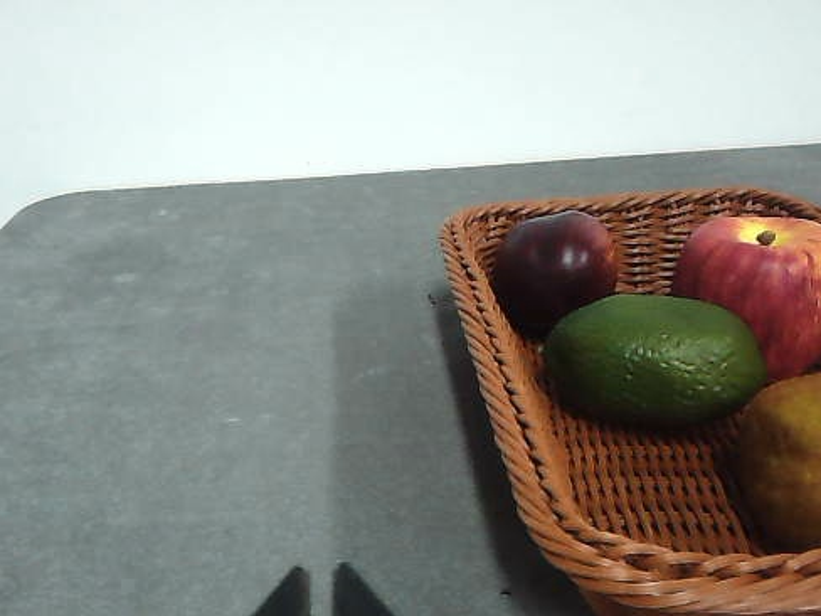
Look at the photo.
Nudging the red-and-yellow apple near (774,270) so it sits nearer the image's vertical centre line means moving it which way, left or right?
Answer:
left
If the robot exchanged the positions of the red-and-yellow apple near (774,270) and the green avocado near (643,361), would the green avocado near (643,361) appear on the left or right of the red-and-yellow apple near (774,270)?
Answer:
right
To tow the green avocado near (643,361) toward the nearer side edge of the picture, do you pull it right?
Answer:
yes
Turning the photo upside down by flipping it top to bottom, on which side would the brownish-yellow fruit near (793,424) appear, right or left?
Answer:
right
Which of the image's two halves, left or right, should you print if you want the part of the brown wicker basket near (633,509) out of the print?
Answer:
left
